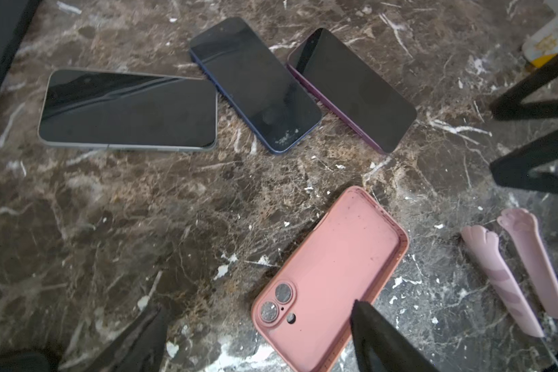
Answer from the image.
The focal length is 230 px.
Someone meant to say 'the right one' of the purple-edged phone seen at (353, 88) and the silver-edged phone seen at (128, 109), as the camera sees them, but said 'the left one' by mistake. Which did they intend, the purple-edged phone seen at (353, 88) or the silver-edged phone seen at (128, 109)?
The purple-edged phone
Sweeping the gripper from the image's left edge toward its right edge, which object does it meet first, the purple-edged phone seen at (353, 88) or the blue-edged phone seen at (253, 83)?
The blue-edged phone
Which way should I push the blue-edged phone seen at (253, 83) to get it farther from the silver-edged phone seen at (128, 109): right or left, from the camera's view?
Right
